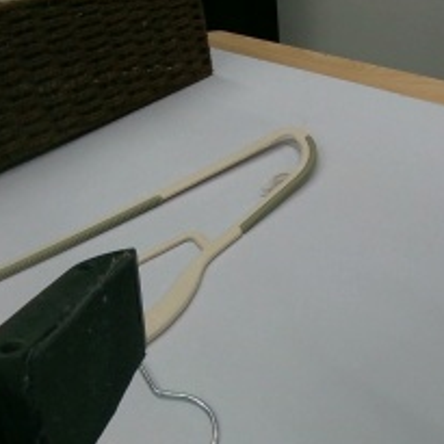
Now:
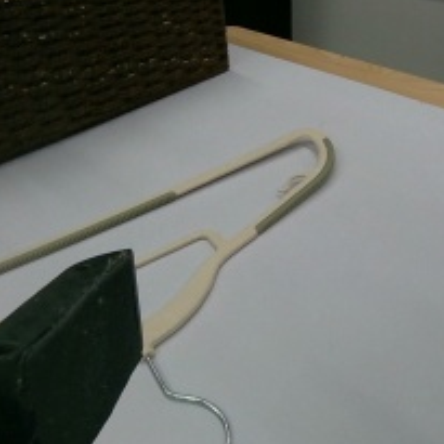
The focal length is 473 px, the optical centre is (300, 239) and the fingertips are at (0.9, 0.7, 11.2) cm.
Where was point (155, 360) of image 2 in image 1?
[145, 359]
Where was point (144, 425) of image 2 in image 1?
[132, 423]
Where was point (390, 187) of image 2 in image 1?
[374, 181]
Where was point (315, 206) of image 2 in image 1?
[299, 203]
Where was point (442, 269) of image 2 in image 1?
[428, 259]
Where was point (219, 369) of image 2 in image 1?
[207, 365]
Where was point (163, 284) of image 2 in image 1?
[151, 286]
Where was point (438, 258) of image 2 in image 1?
[423, 249]
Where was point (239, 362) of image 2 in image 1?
[226, 358]
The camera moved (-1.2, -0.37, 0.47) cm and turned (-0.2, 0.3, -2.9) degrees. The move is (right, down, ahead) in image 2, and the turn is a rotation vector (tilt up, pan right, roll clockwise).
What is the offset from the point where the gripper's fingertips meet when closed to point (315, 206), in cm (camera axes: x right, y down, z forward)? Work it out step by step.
In image 1: (299, 203)
Lens distortion: small
Without the rotation = (299, 203) rotated by (0.2, -0.3, 2.9) degrees = (298, 201)
Disparity in x = 298 − 315 = -17 px
Pixels from centre = 298 − 300 = -2 px
Depth = (focal length × move right − pixels from centre × move ahead) ÷ disparity = (473 × (-1.2) − (-2) × 0.47) ÷ (-17) = (-567.6 − (-0.94)) ÷ (-17) = -566.66 ÷ (-17) = 33.3 cm
Right of the camera = (x − centre x) × depth ÷ focal length = (315 − 300) × 33.3 ÷ 473 = 1.1 cm
Down from the camera = (y − centre y) × depth ÷ focal length = (206 − 239) × 33.3 ÷ 473 = -2.3 cm
From the fingertips = (right, down, depth) − fingertips = (1.1, -2.3, 33.3) − (0.9, 0.7, 11.2) = (0.2, -3.0, 22.1) cm
Between the fingers? no
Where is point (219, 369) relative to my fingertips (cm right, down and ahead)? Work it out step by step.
In image 1: (207, 365)
Lens distortion: small
Without the rotation = (207, 365) rotated by (0.2, -0.3, 2.9) degrees = (198, 358)
Disparity in x = 198 − 219 = -21 px
Pixels from centre = 198 − 300 = -102 px
Depth = (focal length × move right − pixels from centre × move ahead) ÷ disparity = (473 × (-1.2) − (-102) × 0.47) ÷ (-21) = (-567.6 − (-47.94)) ÷ (-21) = -519.66 ÷ (-21) = 24.7 cm
Right of the camera = (x − centre x) × depth ÷ focal length = (219 − 300) × 24.7 ÷ 473 = -4.2 cm
Down from the camera = (y − centre y) × depth ÷ focal length = (369 − 239) × 24.7 ÷ 473 = 6.8 cm
From the fingertips = (right, down, depth) − fingertips = (-4.2, 6.8, 24.7) − (0.9, 0.7, 11.2) = (-5.1, 6.1, 13.5) cm
Between the fingers? no
